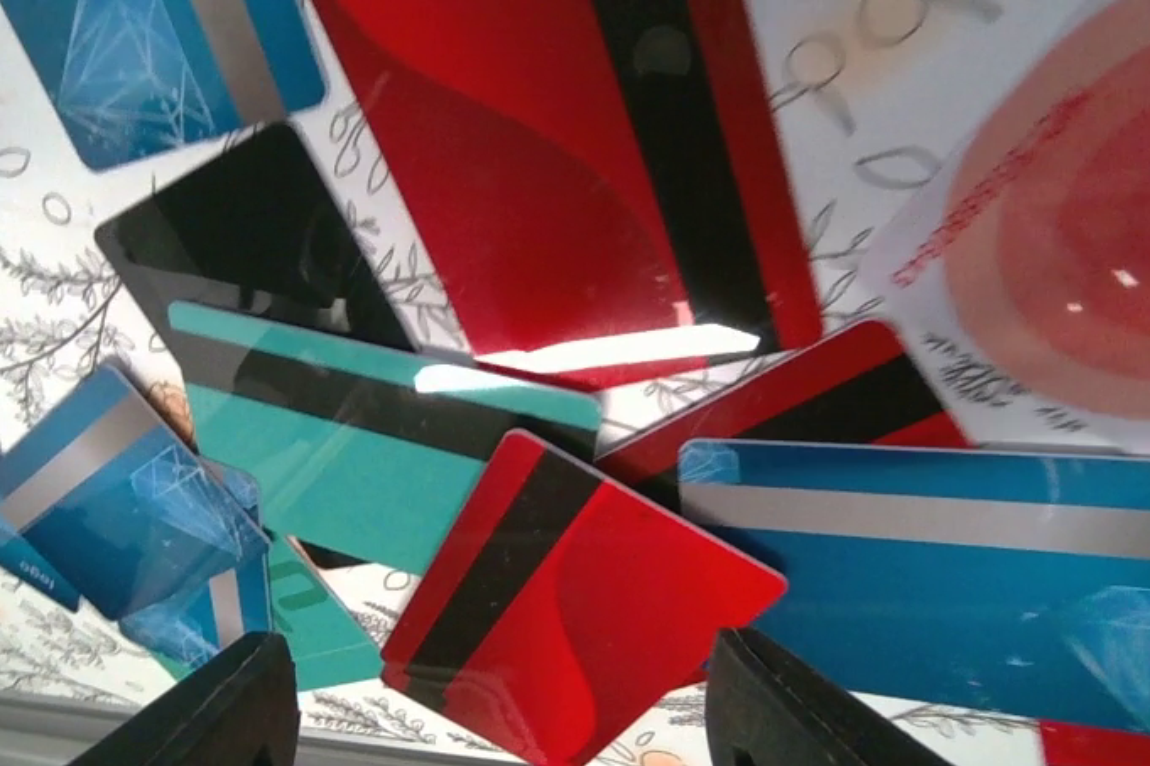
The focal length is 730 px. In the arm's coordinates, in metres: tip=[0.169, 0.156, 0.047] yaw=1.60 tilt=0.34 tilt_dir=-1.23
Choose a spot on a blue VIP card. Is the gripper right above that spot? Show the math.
Blue VIP card: pixel (997, 572)
Going straight down, the gripper lands at: (583, 497)
Gap right in the picture ≈ 0.065 m
Gap up in the picture ≈ -0.003 m
Picture right, in the arm's axes = (cos(yaw), sin(yaw)) = (cos(1.60), sin(1.60)) = (-0.029, 1.000)
Picture up, in the arm's axes = (-sin(yaw), cos(yaw)) = (-1.000, -0.029)
Move = gap right · picture right + gap up · picture up = 0.065 · (-0.029, 1.000) + (-0.003) · (-1.000, -0.029) = (0.001, 0.065) m
New position = tip + move = (0.169, 0.156) + (0.001, 0.065) = (0.170, 0.221) m
Distance to move = √(0.001² + 0.065²) = 0.065 m
Lined up (within 0.02 m)? 0.065 ≥ 0.02, so no
